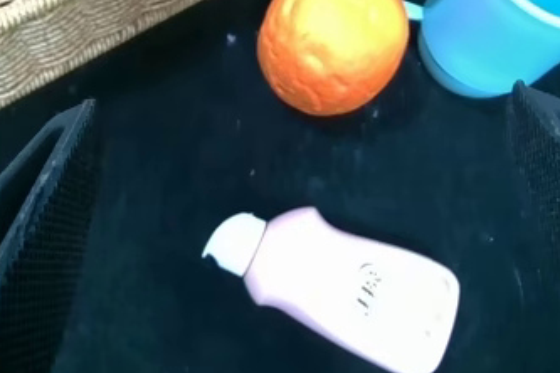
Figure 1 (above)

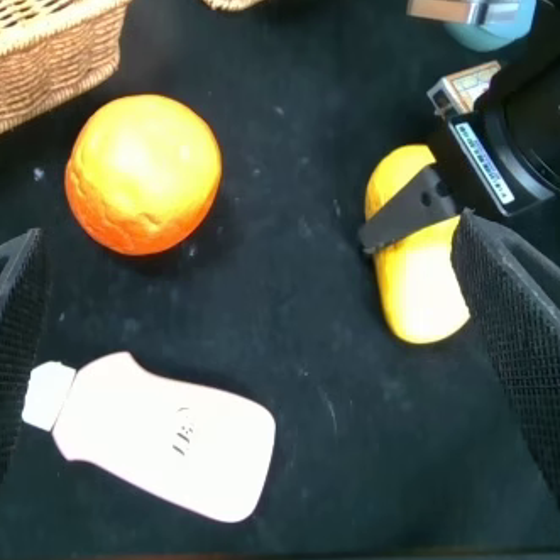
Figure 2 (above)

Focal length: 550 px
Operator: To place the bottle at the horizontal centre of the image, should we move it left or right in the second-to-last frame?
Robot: left
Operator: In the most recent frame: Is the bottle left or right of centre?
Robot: left
